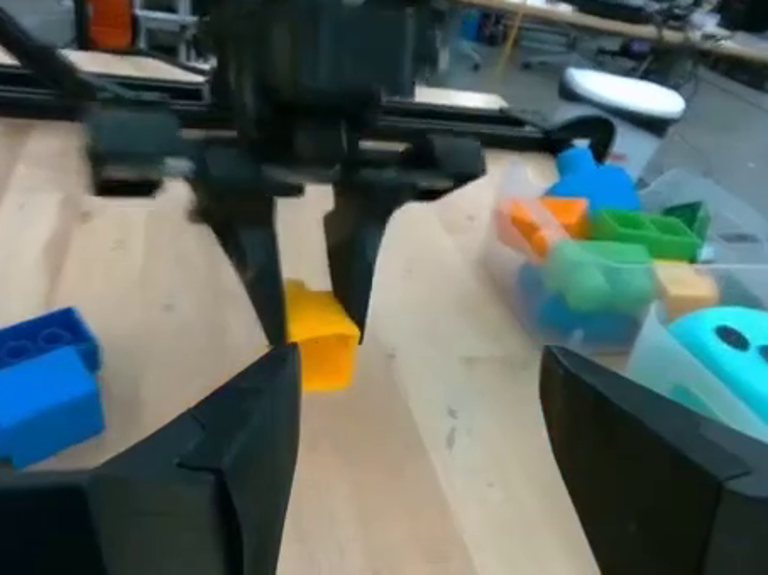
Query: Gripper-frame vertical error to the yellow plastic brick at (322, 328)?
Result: down 53 millimeters
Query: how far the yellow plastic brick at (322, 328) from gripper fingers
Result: 139 millimeters
